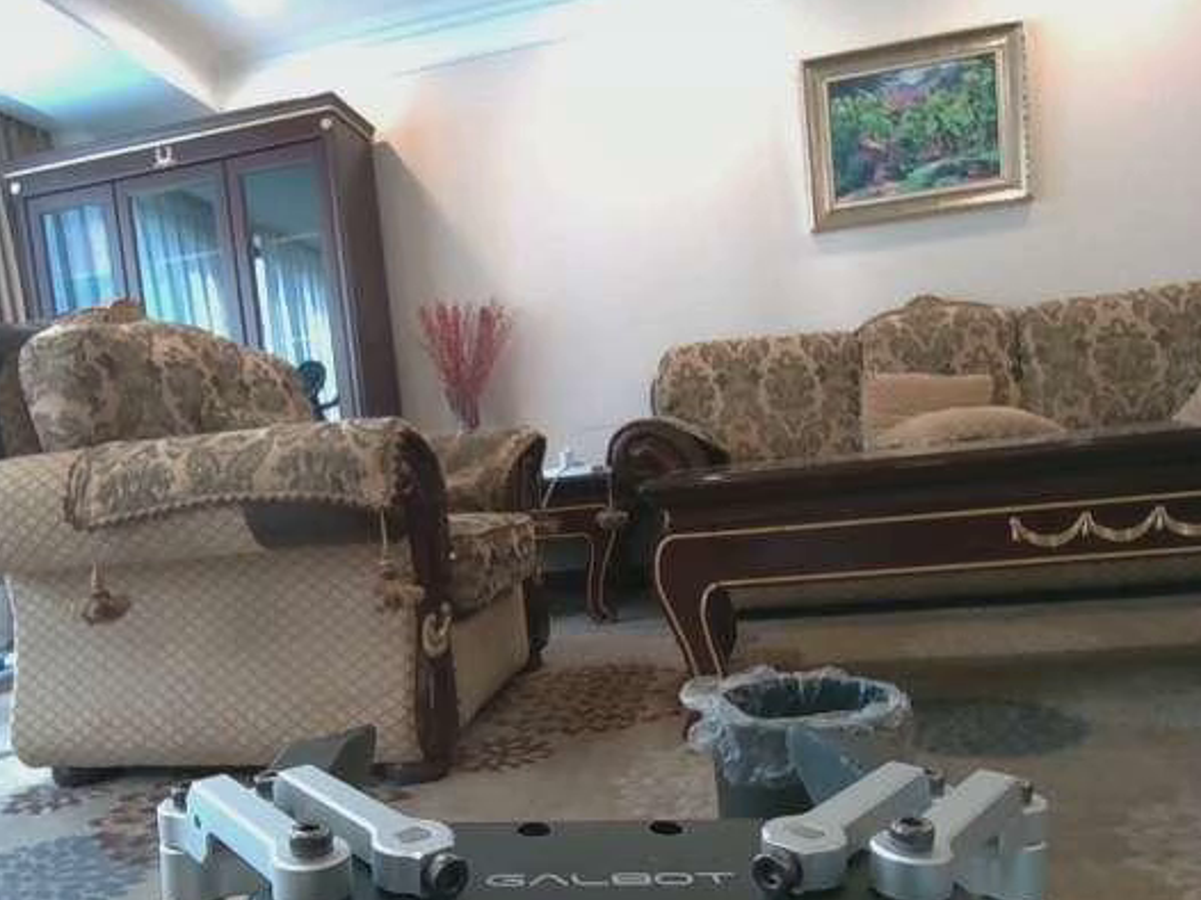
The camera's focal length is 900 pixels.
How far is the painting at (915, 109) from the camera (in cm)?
336.7
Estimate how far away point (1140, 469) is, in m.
1.460
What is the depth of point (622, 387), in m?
3.767
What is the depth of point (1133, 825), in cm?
120.2
